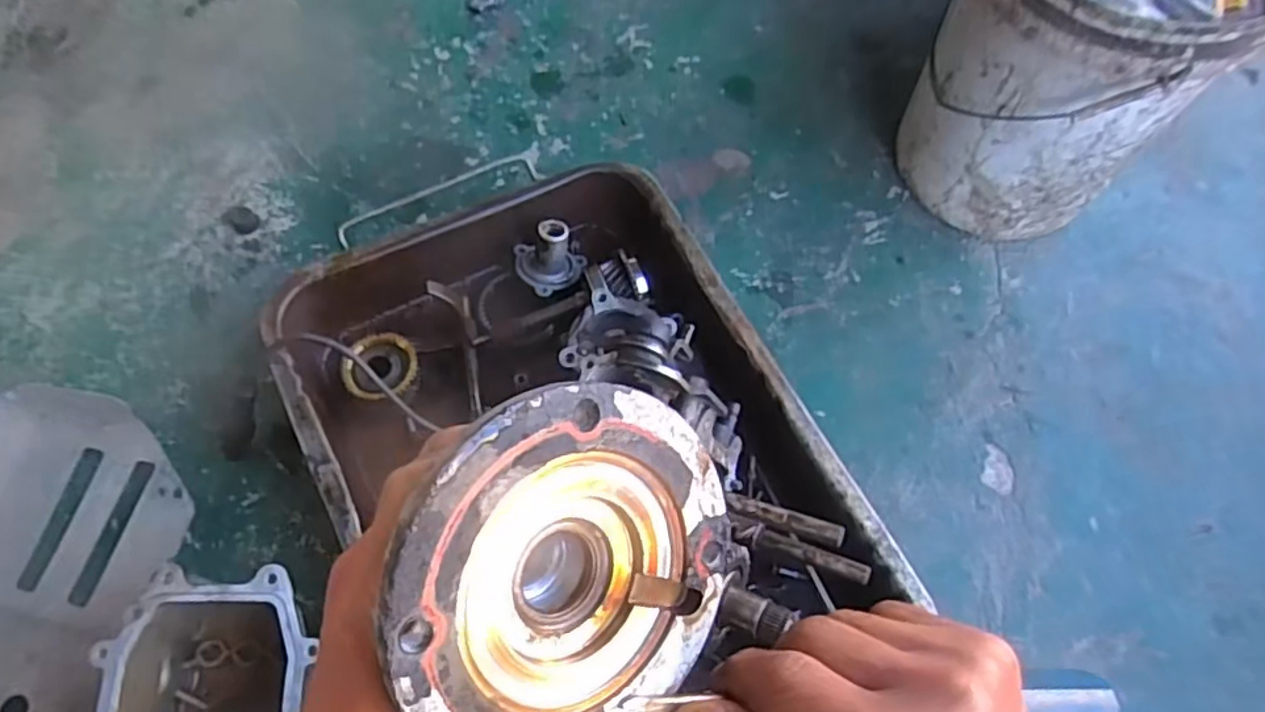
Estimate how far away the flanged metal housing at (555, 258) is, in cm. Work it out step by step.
Endpoints: (570, 227), (519, 278)
True span ≈ 8.1 cm
Apparent span = √((570 − 519)² + (278 − 227)²) = 72 px
Focal length ≈ 740 px
Distance = focal length × true span / apparent span = 740 × 8.1 / 72 = 83.2 cm
